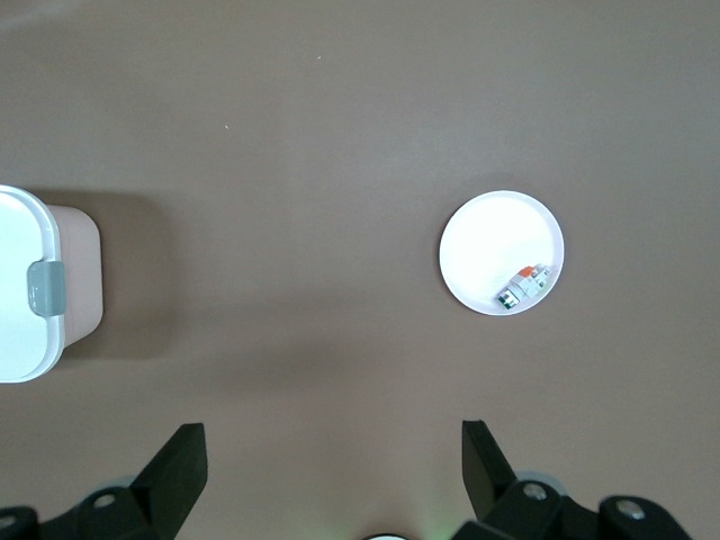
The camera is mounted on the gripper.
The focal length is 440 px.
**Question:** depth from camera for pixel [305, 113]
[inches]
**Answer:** 24.9in

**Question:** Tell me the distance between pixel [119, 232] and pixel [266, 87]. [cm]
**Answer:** 31.0cm

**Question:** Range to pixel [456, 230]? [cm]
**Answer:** 64.5cm

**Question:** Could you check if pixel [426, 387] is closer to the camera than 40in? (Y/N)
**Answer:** Y

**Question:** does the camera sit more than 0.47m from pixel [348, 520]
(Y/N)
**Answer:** Y

